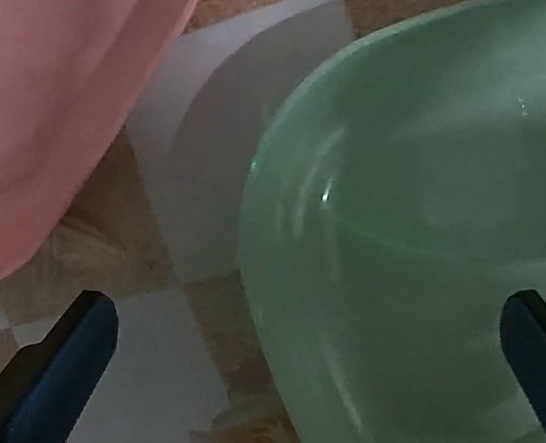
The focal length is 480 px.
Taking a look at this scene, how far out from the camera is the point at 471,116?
118 mm

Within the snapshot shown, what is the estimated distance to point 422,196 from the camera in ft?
0.41

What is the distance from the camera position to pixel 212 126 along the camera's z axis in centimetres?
12.9

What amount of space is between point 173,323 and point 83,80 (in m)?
0.08

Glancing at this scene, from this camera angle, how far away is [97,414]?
0.15 m

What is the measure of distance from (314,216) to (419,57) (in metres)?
0.05

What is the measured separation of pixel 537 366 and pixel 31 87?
0.15 meters

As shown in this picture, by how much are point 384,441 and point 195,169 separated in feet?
0.34

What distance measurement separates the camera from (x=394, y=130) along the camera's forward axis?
0.393 feet

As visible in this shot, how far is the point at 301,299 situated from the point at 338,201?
0.094ft

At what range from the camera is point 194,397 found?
147 mm

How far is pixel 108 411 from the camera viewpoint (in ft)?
0.50

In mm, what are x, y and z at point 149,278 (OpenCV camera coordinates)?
(-37, 18, 140)

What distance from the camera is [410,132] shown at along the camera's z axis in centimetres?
12.0

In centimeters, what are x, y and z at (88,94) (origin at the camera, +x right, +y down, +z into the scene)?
(-5.2, -3.3, 12.0)

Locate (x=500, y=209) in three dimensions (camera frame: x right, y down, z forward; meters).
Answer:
(0.064, -0.002, 0.123)

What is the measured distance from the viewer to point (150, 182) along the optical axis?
0.439ft

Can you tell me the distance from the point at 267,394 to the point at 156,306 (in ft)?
0.14
